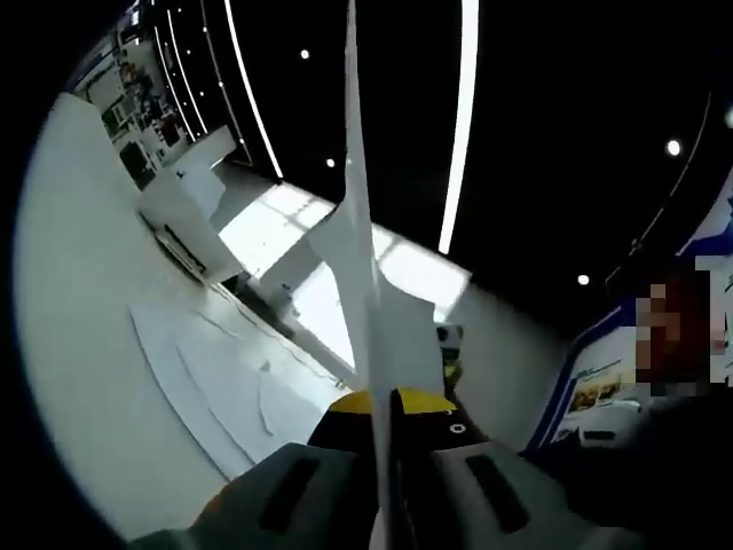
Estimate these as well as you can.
As for the spot at [341, 372] and the white printer located at [189, 224], the farther away is the spot at [341, 372].
In camera coordinates, the spot at [451, 217] has a depth of 2.3 m.
The spot at [454, 273] is at a depth of 3.0 m.
The nearer to the camera, of the spot at [266, 276] and the spot at [241, 330], is the spot at [241, 330].
The real-world distance between the white printer located at [189, 224] and the spot at [265, 194] is approximately 4.4 m.
The estimated depth of the spot at [291, 210] from the camera is 3.9 m.
Relative to the camera, the spot at [265, 194] sits at a depth of 4.2 m.
